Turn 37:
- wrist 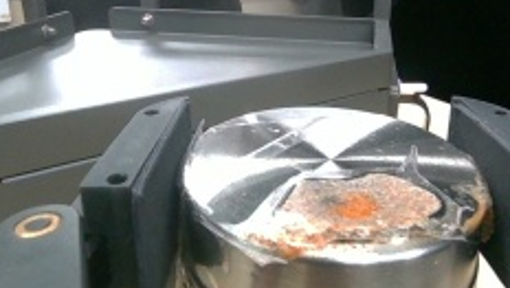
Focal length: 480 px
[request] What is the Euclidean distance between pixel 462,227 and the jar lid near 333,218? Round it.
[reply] around 2 cm
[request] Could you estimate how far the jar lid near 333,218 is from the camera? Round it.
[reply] around 8 cm
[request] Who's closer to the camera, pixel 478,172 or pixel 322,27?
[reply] pixel 478,172
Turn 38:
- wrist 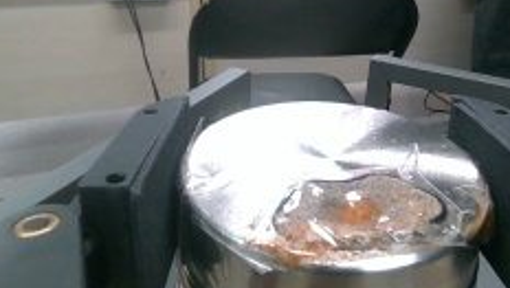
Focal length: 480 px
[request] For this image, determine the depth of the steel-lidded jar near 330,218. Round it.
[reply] around 8 cm
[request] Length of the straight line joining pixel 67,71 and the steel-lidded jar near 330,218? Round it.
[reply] around 149 cm
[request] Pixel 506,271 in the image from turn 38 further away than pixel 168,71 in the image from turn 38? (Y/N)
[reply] N
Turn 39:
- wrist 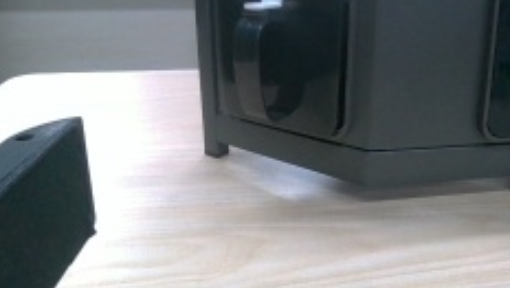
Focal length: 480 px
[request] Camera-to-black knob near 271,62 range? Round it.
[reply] around 27 cm
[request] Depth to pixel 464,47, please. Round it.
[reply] around 25 cm
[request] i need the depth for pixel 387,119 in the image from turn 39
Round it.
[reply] around 26 cm
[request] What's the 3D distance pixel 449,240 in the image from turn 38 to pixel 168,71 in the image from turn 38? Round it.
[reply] around 150 cm
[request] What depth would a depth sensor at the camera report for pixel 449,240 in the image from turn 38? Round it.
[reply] around 7 cm
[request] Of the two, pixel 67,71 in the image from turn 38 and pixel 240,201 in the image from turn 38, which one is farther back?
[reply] pixel 67,71 in the image from turn 38
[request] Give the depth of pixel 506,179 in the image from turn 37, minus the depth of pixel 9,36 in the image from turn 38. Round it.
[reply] -125 cm
